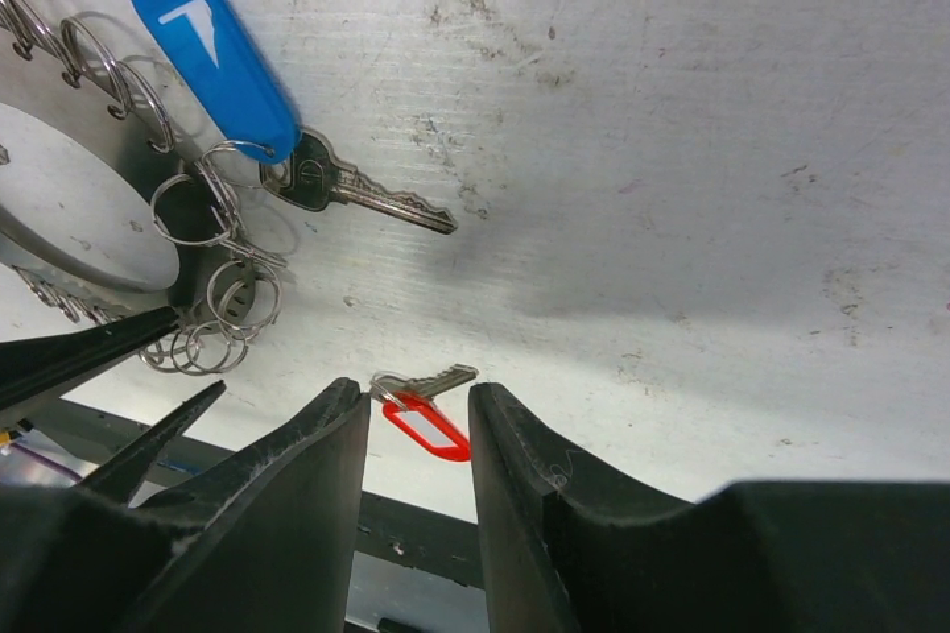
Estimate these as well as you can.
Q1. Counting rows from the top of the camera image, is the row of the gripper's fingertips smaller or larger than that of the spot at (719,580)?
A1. The row number is smaller for the gripper's fingertips.

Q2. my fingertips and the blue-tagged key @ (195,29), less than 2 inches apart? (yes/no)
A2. No.

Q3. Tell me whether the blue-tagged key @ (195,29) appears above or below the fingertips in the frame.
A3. The blue-tagged key @ (195,29) appears above the fingertips in the frame.

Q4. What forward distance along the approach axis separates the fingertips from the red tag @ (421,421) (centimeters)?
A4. Still 3.2 centimeters.

